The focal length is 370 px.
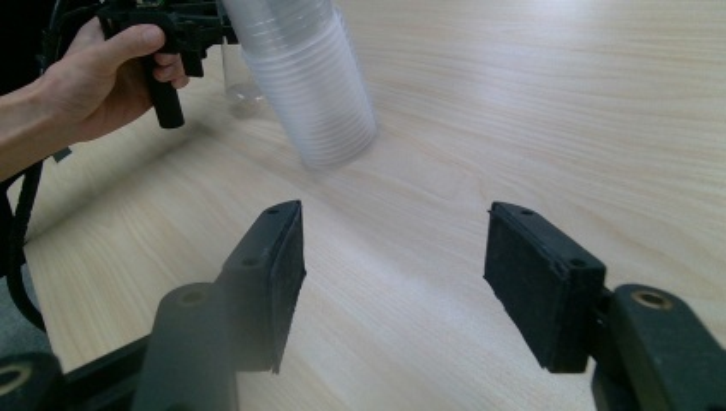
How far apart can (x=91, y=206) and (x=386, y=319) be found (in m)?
0.326

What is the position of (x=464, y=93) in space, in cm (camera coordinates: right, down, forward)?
(8.0, -8.8, 29.2)

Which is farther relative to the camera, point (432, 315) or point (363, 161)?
point (363, 161)

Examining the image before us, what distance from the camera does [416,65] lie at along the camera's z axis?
340mm

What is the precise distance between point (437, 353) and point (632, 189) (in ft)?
0.442

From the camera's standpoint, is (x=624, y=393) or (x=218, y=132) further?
(x=218, y=132)

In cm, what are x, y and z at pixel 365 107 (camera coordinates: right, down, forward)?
(0.2, -7.1, 27.0)

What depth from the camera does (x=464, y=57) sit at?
325 mm

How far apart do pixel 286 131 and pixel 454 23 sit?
21.9 centimetres

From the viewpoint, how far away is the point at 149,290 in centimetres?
25.8

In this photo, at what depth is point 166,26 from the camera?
0.936 feet

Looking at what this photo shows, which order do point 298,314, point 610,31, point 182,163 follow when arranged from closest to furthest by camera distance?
point 298,314
point 610,31
point 182,163

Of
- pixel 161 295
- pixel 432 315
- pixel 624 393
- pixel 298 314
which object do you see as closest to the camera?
pixel 624 393

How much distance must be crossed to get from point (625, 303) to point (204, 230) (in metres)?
0.273

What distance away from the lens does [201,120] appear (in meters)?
0.403

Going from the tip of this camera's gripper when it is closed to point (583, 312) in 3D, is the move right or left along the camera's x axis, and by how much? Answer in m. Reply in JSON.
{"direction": "right", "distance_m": 0.034}

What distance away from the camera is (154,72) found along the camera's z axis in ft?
1.052

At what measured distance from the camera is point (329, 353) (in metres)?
0.188

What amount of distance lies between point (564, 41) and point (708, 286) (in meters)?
0.217

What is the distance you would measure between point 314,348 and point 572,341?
144 mm

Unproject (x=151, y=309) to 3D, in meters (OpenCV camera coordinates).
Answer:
(-0.140, 0.069, 0.245)

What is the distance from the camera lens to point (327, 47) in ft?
0.739

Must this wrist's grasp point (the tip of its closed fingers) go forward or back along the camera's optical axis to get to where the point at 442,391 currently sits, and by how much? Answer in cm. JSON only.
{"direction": "forward", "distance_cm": 4.9}

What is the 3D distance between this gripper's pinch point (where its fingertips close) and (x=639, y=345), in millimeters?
67

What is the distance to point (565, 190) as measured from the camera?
207 millimetres

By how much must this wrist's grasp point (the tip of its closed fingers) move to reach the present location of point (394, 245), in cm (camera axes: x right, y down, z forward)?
(1.0, 1.7, 10.6)

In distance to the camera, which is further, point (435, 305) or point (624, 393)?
point (435, 305)
